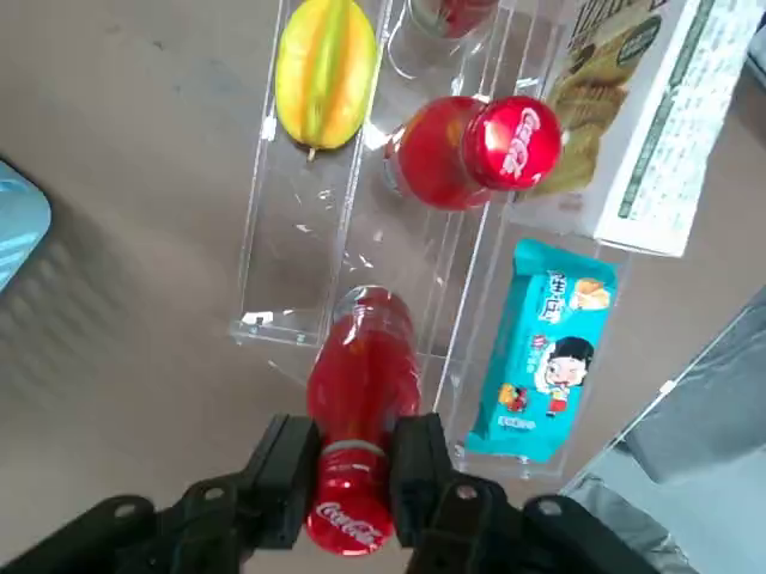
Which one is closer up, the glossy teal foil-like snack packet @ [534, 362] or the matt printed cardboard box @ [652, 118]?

the matt printed cardboard box

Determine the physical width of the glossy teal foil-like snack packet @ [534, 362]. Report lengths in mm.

about 50 millimeters

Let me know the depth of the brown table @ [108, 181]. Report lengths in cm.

about 36.9 centimeters

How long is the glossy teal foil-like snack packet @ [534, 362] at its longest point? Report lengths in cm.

about 11.8 centimeters

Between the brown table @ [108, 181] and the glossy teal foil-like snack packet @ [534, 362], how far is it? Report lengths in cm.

about 35.1 centimeters

